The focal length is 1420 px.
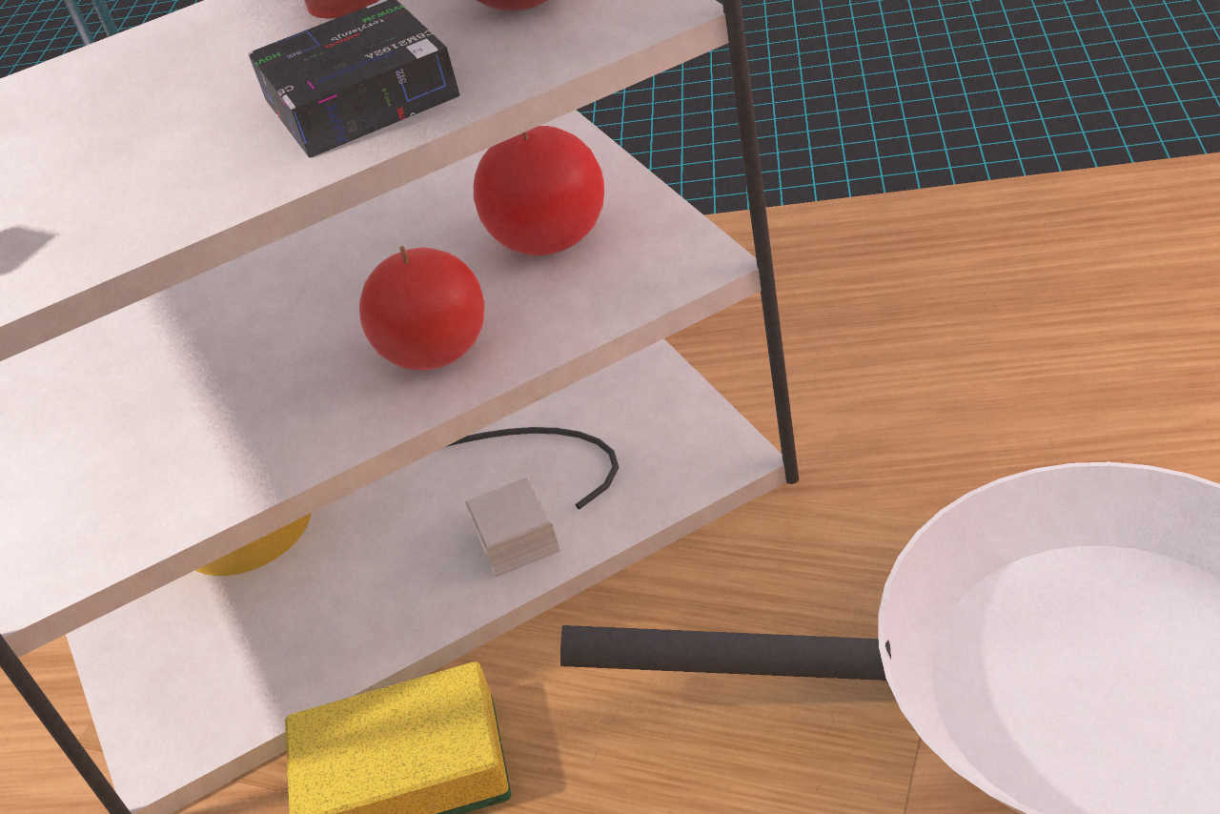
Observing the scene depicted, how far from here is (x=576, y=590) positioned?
0.86 m

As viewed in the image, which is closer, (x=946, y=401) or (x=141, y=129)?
(x=141, y=129)

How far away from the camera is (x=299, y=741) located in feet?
2.54

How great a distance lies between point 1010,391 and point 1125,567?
165 millimetres

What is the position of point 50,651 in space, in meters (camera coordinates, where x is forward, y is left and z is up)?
(0.906, 0.357, -0.156)

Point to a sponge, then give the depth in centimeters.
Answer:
(400, 749), 75.8 centimeters

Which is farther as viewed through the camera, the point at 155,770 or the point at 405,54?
the point at 155,770

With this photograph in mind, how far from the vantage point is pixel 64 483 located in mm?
758

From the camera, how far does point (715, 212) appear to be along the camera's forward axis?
2513mm

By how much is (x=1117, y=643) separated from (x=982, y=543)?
0.299 feet

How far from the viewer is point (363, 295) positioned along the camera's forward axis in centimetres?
75.0

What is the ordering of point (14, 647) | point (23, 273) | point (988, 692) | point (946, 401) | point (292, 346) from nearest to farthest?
point (23, 273) < point (14, 647) < point (988, 692) < point (292, 346) < point (946, 401)

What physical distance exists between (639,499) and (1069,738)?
0.968 feet

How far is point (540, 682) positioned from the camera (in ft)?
2.68

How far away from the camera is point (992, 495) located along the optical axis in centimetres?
80.9

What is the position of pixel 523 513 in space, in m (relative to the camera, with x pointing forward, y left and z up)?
(0.863, 0.052, -0.065)

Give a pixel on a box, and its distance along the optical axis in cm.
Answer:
(354, 75), 64.9 cm

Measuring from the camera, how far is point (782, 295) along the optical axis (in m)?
1.04

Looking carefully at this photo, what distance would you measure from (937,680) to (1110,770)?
99 mm
